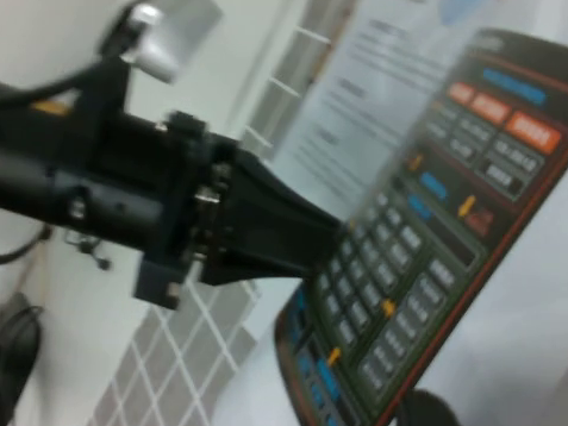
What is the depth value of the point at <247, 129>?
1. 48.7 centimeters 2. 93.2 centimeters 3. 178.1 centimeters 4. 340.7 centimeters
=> 1
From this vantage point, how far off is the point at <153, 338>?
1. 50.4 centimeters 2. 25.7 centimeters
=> 1
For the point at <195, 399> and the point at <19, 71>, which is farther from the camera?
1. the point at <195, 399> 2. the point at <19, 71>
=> 2
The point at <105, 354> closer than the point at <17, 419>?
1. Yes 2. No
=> 1
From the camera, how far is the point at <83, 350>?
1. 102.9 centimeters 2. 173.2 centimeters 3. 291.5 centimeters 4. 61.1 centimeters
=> 4
